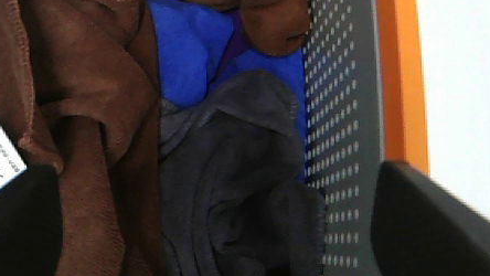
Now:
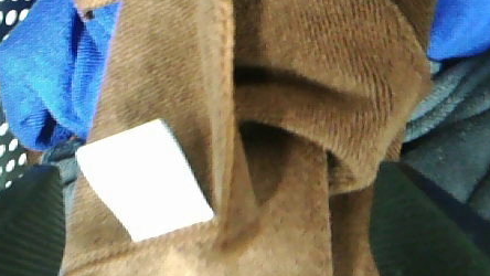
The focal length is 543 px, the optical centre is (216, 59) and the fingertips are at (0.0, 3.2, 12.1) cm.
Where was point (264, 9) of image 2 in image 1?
[52, 58]
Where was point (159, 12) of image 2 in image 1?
out of view
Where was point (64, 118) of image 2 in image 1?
out of view
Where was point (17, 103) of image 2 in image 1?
out of view
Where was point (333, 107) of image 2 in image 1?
[97, 97]
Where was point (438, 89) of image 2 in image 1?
[178, 120]
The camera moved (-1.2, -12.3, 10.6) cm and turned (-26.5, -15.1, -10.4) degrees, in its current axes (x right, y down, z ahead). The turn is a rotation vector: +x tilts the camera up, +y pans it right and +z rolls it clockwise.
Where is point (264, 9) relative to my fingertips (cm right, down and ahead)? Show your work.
Same point in image 1: (52, 58)
Lens distortion: small
With the camera's turn undone = (52, 58) rotated by (26.5, 15.1, 10.4) degrees = (218, -227)
Disparity in y = -227 - 9 = -236 px
Pixels from centre = -227 - 59 = -286 px
Depth = (focal length * move down - pixels from centre * move ahead) / disparity = (543 * (-12.3) - (-286) * 10.6) / (-236) = (-6678.9 - (-3031.6)) / (-236) = -3647.3 / (-236) = 15.5 cm
Right of the camera = (x - centre x) * depth / focal length = (264 - 216) * 15.5 / 543 = 1.4 cm
Down from the camera = (y - centre y) * depth / focal length = (9 - 59) * 15.5 / 543 = -1.4 cm
From the fingertips = (right, down, depth) - fingertips = (1.4, -1.4, 15.5) - (0.0, 3.2, 12.1) = (1.4, -4.6, 3.4) cm
Would the fingertips close on that exact spot? no
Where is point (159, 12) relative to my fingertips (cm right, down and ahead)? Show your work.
Same point in image 1: out of view, so can't triangulate
Estimated depth ~ 15.9 cm
Right of the camera = (x - centre x) * depth / focal length = (159 - 216) * 15.9 / 543 = -1.7 cm
Down from the camera = (y - centre y) * depth / focal length = (12 - 59) * 15.9 / 543 = -1.4 cm
From the fingertips = (right, down, depth) - fingertips = (-1.7, -1.4, 15.9) - (0.0, 3.2, 12.1) = (-1.7, -4.6, 3.8) cm
Would the fingertips close on that exact spot? no
